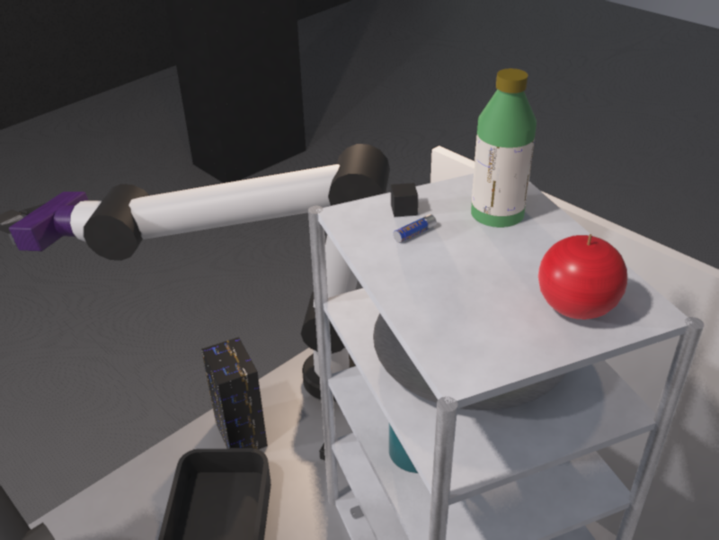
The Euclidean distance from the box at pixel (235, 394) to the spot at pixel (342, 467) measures 21.8cm.
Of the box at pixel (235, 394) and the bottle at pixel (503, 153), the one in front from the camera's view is the bottle.
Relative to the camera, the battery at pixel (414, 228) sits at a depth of 80.3cm.
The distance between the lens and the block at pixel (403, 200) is 82.9cm.
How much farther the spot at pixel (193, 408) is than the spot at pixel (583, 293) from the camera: 169.3cm.
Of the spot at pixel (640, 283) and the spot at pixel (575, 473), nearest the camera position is the spot at pixel (640, 283).
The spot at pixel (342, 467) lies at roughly 105.6cm from the camera.
